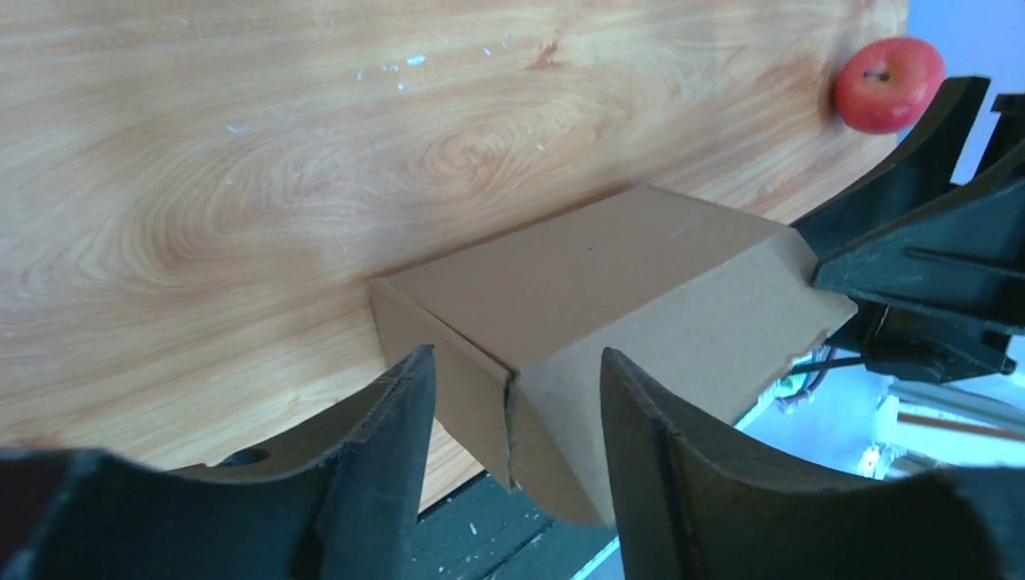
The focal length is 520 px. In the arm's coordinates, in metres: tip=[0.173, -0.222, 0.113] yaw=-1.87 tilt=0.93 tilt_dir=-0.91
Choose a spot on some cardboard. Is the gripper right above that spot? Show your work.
Cardboard: pixel (656, 274)
Where the gripper would land: (429, 321)
Gap right in the picture ≈ 0.082 m
Gap up in the picture ≈ 0.016 m
Picture right, in the arm's axes = (cos(yaw), sin(yaw)) = (cos(-1.87), sin(-1.87)) = (-0.295, -0.956)
Picture up, in the arm's axes = (-sin(yaw), cos(yaw)) = (0.956, -0.295)
Move = gap right * picture right + gap up * picture up = 0.082 * (-0.295, -0.956) + 0.016 * (0.956, -0.295) = (-0.009, -0.083) m
Goal = tip + move = (0.173, -0.222) + (-0.009, -0.083) = (0.164, -0.305) m
Distance to move = sqrt((-0.009)^2 + (-0.083)^2) = 0.083 m
Lined up (within 0.02 m)? 0.083 >= 0.02, so no
